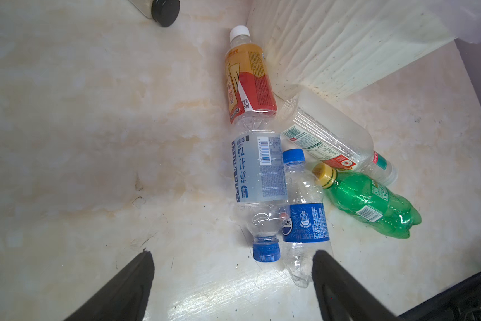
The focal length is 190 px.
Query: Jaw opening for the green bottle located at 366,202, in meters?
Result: That'd be about 0.051 m.
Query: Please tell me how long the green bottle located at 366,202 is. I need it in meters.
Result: Somewhere around 0.149 m.
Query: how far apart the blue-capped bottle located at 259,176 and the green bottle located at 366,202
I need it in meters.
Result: Roughly 0.155 m.
